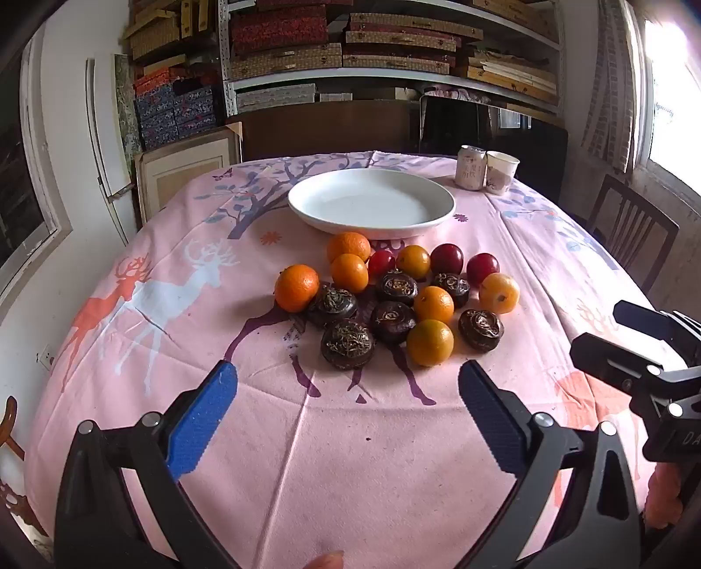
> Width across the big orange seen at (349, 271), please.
4 centimetres.
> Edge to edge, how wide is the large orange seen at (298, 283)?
4 centimetres.
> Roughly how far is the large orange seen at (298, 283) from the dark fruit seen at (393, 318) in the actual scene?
9 centimetres.
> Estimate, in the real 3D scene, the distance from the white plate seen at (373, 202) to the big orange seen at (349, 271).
22 centimetres.
